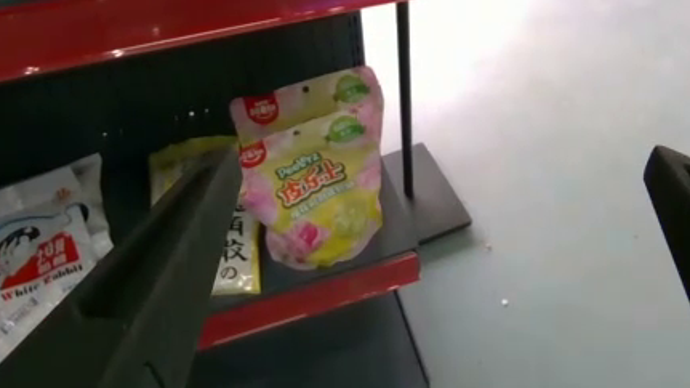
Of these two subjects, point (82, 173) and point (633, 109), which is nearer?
point (82, 173)

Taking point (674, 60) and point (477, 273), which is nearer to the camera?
point (477, 273)

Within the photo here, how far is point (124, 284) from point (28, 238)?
0.708 meters

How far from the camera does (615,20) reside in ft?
5.723

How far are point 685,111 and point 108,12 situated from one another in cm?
170.7

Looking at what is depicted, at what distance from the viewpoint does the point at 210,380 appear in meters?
1.024

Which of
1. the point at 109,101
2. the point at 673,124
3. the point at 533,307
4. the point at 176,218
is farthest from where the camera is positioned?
the point at 673,124

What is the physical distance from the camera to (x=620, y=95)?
1573 mm

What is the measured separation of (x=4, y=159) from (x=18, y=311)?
0.243 metres

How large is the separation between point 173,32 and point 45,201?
490 millimetres

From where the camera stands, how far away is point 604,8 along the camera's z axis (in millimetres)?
1775

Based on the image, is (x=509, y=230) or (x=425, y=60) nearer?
(x=509, y=230)

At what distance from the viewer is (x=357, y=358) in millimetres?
1023

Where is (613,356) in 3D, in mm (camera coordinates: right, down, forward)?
(605, 366, 1128)

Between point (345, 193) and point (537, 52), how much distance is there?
4.309 ft

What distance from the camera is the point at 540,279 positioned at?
1238mm

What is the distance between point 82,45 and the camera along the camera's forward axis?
344 millimetres

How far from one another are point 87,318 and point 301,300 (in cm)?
61.9

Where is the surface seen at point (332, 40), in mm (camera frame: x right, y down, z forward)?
(-15, -222, 772)

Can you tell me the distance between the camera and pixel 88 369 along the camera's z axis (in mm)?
75

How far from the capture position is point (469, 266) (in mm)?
1263

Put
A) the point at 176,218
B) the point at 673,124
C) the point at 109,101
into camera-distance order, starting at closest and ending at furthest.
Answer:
the point at 176,218, the point at 109,101, the point at 673,124

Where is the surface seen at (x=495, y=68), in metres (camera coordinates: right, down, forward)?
(0.488, -0.401, 1.646)
